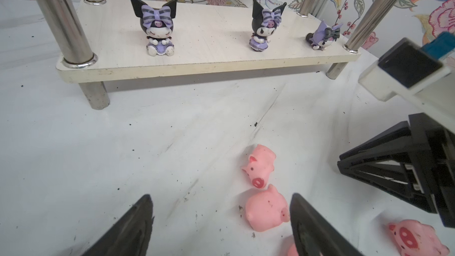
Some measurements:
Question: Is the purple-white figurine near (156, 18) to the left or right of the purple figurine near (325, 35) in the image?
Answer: left

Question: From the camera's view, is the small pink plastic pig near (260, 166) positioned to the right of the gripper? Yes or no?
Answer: yes

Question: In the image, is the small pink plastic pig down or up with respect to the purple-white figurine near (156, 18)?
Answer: down

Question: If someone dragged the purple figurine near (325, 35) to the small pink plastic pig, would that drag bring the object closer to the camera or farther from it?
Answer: closer

